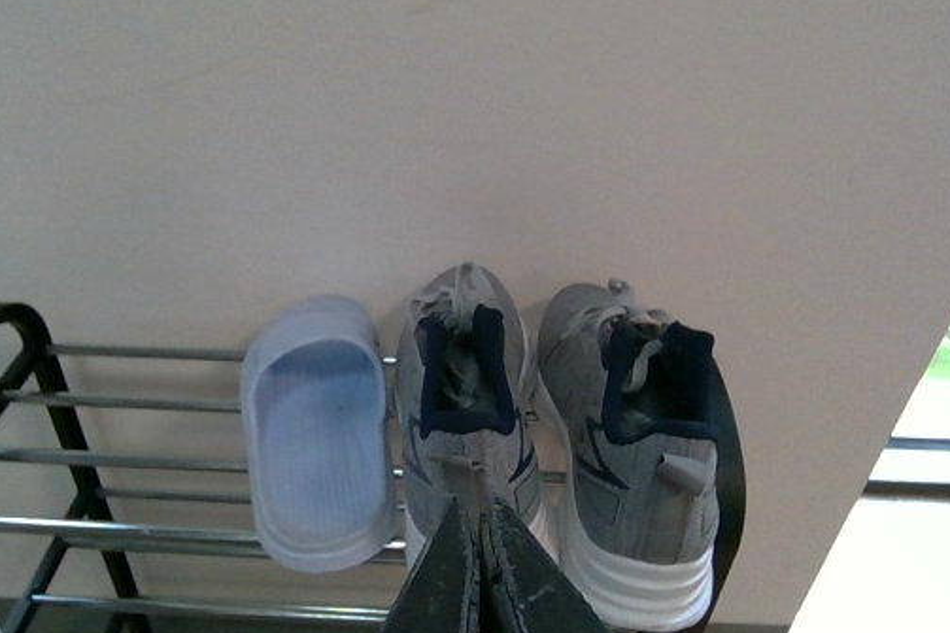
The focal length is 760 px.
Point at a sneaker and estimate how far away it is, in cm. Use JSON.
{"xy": [627, 373], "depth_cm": 39.0}
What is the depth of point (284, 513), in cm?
41.3
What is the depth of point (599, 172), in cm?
50.0
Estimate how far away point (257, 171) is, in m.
0.508
